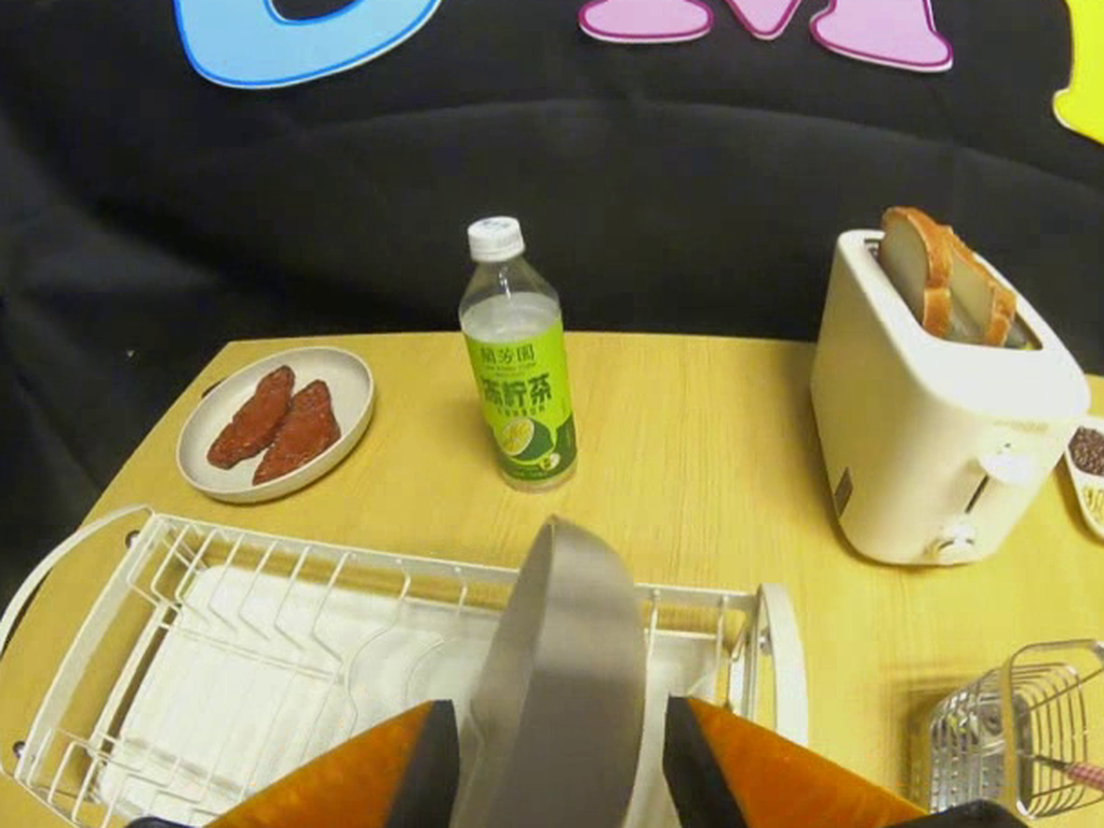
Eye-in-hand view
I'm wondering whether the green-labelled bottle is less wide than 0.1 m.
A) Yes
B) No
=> A
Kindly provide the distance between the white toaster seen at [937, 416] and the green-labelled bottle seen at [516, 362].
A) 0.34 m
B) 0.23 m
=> B
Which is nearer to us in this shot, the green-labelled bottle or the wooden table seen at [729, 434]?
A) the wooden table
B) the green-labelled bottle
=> B
